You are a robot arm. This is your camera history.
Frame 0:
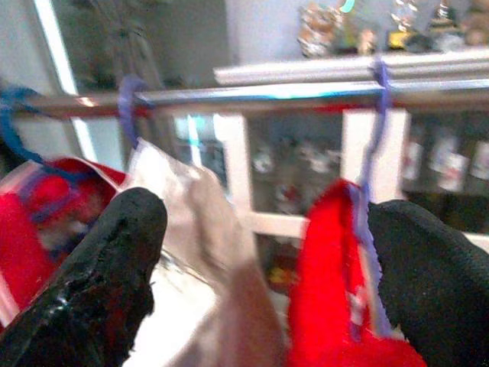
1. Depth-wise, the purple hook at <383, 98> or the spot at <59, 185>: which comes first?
purple hook at <383, 98>
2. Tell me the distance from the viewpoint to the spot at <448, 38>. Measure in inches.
24.0
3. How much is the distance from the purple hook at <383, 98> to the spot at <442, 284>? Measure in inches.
5.1
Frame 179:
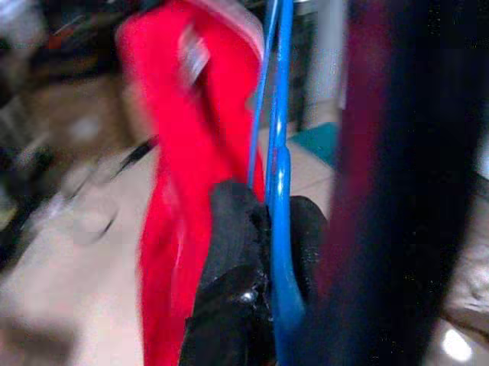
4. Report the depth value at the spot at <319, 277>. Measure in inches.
2.6
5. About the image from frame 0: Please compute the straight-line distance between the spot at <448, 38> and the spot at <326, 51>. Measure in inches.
13.3
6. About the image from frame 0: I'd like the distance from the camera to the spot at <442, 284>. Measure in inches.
2.7
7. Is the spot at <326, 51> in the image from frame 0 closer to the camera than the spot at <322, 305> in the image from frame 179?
no
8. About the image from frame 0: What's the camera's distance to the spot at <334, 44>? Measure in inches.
34.5
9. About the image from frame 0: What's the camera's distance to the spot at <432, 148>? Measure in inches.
26.3
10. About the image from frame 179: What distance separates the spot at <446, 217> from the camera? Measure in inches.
2.3
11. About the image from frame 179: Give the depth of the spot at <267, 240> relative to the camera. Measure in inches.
2.7
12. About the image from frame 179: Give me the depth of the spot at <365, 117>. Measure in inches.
3.1
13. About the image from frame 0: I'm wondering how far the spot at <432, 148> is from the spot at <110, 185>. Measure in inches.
25.3
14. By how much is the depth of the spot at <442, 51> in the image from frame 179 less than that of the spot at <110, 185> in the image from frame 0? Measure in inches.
11.8
